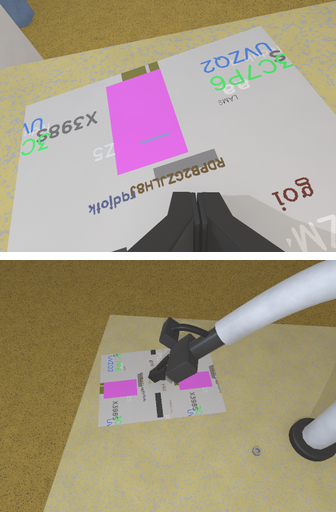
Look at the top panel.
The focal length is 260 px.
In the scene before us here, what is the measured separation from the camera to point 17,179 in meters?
0.18

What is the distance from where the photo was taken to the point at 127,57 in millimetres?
228

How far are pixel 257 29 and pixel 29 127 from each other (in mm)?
202

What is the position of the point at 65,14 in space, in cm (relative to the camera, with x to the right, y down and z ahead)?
(-69.6, -75.3, 173.3)

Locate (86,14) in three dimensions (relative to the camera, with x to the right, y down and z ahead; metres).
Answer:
(-0.535, -0.726, 1.672)

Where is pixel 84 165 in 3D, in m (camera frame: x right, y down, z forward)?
(-0.057, 0.027, 0.173)

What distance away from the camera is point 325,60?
0.18 metres

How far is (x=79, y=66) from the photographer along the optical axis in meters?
0.24

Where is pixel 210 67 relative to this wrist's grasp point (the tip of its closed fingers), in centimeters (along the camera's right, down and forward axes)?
(1.9, -8.9, 7.0)

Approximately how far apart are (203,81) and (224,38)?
0.05m

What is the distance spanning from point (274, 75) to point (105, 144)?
0.420ft

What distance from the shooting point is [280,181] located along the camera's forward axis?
0.14m

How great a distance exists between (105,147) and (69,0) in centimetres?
200.5

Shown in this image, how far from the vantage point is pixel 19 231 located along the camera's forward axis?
0.510 ft

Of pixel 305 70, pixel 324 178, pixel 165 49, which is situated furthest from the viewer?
pixel 165 49

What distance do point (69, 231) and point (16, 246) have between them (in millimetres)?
33

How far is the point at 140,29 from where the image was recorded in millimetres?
1447

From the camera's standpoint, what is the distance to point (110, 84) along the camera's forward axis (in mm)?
212

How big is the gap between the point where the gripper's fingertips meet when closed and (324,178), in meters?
0.07

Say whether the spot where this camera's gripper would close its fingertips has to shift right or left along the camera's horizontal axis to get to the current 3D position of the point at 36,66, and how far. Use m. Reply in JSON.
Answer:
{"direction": "left", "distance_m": 0.143}

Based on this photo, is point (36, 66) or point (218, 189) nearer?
point (218, 189)

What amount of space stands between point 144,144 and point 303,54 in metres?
0.13

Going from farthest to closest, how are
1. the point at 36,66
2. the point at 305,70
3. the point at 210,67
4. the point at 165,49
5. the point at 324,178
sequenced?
1. the point at 36,66
2. the point at 165,49
3. the point at 210,67
4. the point at 305,70
5. the point at 324,178

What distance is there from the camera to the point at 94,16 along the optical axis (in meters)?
1.64

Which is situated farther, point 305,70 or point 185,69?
point 185,69
